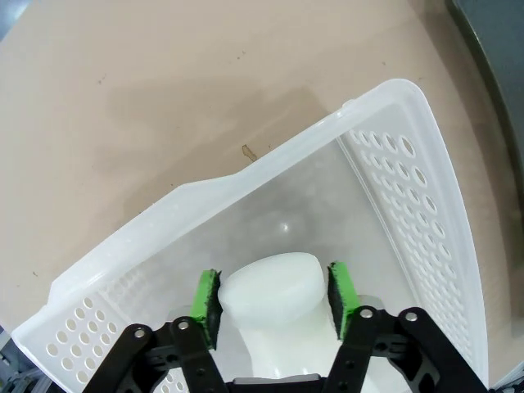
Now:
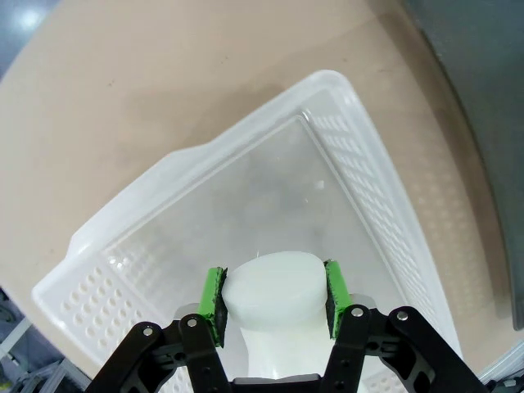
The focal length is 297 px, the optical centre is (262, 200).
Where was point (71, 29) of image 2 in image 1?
[56, 17]
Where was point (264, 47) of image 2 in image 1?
[290, 43]
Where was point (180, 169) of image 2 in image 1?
[194, 206]
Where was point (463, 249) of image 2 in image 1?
[489, 272]
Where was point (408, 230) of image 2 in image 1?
[464, 272]
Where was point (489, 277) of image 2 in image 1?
[509, 298]
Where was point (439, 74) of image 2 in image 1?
[479, 84]
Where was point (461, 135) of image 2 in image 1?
[497, 152]
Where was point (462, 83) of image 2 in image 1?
[501, 96]
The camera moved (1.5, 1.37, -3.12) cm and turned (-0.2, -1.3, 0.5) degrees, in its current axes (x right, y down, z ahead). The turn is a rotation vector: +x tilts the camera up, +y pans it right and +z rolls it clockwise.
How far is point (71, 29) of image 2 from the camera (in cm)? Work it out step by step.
In image 1: (56, 17)
Lens distortion: too large to triangulate
Depth ≈ 15.6 cm
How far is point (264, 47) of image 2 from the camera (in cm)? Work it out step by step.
In image 1: (290, 43)
Lens distortion: too large to triangulate
Depth ≈ 16.5 cm
